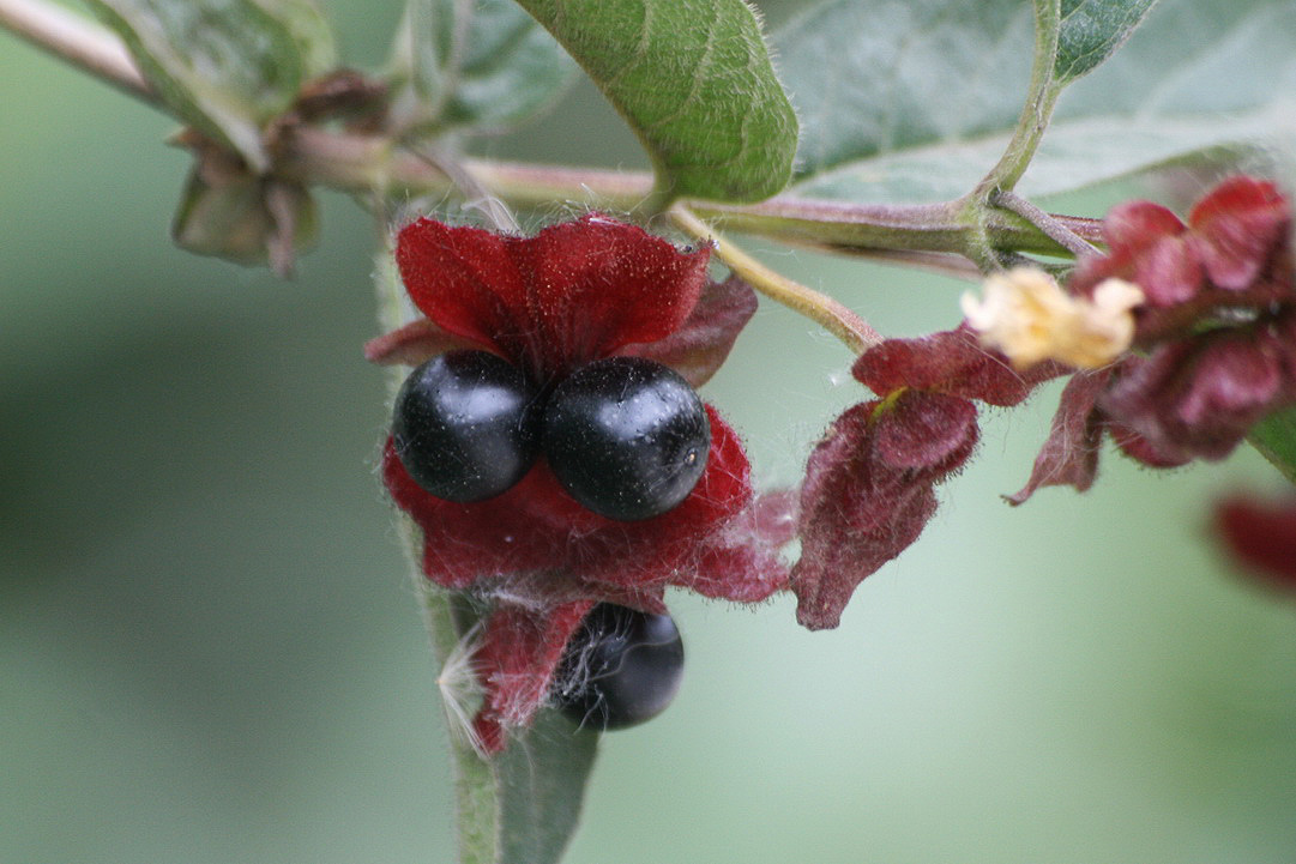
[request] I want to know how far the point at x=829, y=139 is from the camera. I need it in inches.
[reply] 6.0
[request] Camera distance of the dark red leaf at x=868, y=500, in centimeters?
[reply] 10.7
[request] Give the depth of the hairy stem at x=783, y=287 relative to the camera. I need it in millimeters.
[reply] 117
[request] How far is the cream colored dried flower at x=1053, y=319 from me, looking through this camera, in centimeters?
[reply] 9.3
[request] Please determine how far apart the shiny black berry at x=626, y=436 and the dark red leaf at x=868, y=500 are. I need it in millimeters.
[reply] 14
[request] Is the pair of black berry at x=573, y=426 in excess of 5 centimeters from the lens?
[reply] yes
